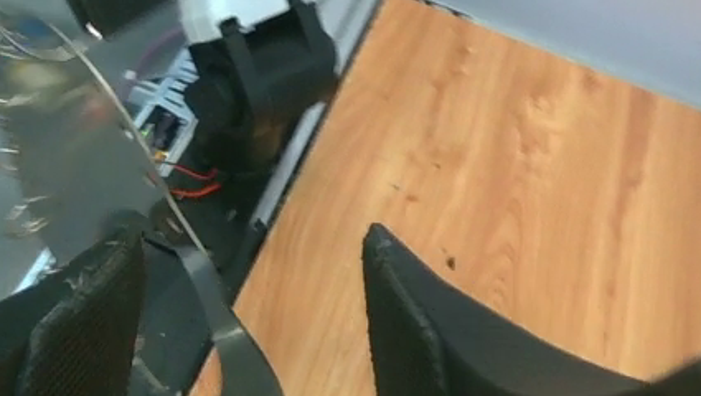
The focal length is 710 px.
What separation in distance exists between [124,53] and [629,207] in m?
0.433

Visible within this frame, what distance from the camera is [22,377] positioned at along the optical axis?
0.074 metres

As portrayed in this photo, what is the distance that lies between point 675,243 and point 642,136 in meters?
0.105

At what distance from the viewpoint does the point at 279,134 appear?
19.84 inches

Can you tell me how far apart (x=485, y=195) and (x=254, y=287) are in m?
0.203

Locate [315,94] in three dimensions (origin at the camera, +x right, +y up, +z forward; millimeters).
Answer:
(-23, 65, 445)

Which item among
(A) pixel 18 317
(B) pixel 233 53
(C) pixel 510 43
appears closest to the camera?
(A) pixel 18 317

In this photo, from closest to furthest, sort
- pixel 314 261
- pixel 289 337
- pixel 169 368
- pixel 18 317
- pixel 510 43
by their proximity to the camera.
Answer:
1. pixel 18 317
2. pixel 169 368
3. pixel 289 337
4. pixel 314 261
5. pixel 510 43

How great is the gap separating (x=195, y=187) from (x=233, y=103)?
0.381 ft

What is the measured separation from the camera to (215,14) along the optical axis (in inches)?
15.95

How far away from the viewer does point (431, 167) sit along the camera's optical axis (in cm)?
58.1

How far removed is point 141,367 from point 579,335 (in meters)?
0.307

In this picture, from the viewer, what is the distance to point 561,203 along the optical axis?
1.932 feet

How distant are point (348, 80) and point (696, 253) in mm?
311

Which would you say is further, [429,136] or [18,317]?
[429,136]

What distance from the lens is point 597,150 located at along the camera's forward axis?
62.7 centimetres

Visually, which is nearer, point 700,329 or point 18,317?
point 18,317

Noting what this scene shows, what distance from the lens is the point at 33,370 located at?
0.078 metres

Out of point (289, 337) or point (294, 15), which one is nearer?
point (294, 15)

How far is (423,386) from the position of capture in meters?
0.084

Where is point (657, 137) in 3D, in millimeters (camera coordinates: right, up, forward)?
(268, 54, 650)

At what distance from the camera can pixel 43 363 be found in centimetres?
8.1

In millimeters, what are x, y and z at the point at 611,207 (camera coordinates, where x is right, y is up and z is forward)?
(209, -6, 598)
